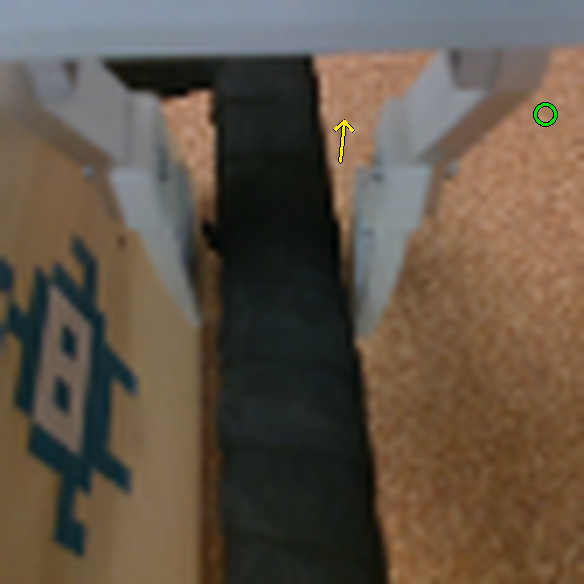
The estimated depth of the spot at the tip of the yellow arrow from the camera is 0.39 m.
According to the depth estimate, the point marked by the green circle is 0.37 m from the camera.
